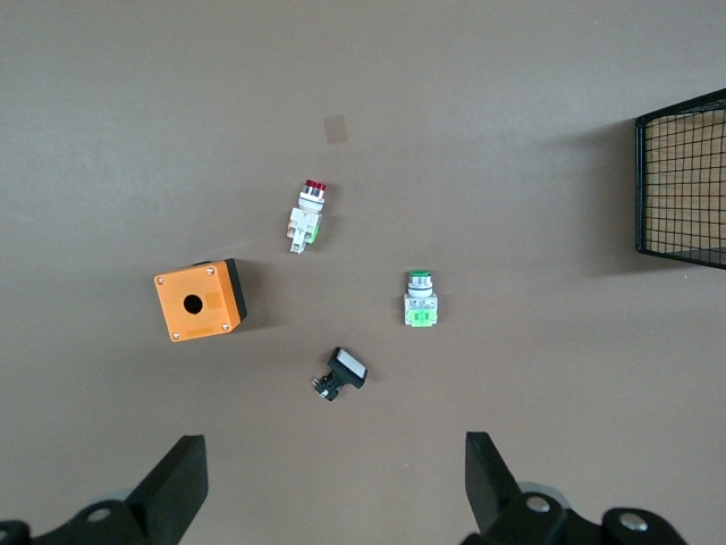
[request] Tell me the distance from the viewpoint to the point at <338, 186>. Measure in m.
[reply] 0.518 m
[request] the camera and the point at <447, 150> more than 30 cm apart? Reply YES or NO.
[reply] YES
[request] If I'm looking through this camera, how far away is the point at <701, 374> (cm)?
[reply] 55.3 cm
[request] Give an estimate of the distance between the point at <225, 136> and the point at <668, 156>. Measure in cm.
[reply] 50.8 cm
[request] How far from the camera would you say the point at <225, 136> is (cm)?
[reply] 50.9 cm
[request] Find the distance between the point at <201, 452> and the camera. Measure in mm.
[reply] 146 mm
